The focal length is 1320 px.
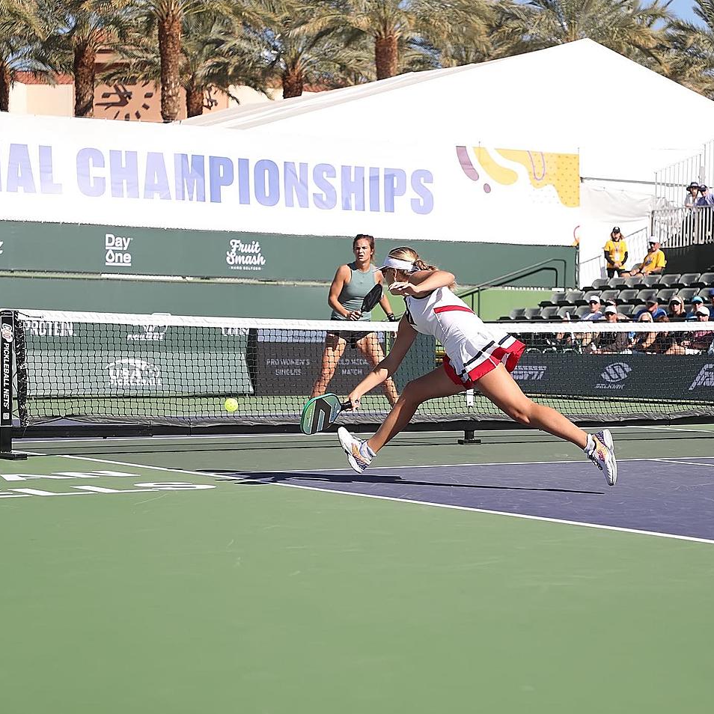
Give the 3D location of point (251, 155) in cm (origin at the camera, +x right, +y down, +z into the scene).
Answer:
(-173, -330, 2155)

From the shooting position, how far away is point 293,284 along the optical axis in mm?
22167

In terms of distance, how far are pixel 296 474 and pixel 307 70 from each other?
1350 inches

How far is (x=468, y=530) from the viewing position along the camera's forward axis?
6573 mm

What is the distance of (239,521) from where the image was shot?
22.6 ft

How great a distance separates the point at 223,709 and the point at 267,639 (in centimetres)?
78

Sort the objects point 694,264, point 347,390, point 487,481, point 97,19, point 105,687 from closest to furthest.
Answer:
point 105,687
point 487,481
point 347,390
point 694,264
point 97,19

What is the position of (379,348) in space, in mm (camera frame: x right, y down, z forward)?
(226, -88, 13469)

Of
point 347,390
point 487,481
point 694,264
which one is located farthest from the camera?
point 694,264

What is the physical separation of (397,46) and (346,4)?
3485 millimetres

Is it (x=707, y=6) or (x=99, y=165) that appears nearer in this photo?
(x=99, y=165)

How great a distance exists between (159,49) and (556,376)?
66.6 feet

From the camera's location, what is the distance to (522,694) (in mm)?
3573

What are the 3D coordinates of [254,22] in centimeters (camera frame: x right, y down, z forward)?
(-284, -923, 3626)

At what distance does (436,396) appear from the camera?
8385 mm

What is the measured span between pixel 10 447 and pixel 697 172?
68.8ft

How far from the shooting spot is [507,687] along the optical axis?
12.0ft

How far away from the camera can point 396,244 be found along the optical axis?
22624 mm

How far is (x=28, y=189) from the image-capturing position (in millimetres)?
19701

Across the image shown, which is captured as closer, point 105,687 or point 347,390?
point 105,687

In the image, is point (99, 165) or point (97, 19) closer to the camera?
point (99, 165)

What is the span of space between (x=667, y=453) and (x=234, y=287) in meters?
11.3

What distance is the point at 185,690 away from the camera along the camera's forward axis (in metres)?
3.60
